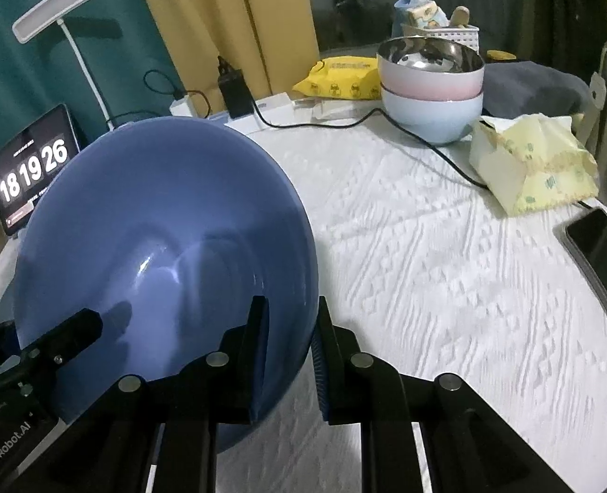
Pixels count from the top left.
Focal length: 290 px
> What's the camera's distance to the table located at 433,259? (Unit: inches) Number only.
8.0
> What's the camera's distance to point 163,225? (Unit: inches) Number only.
6.8
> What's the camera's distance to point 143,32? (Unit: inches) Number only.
13.4
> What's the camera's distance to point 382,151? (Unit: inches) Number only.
12.1
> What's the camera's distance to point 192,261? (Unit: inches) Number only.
6.9
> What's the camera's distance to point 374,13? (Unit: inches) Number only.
20.0
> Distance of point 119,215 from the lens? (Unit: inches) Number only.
6.1
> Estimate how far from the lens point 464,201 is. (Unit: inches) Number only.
9.1
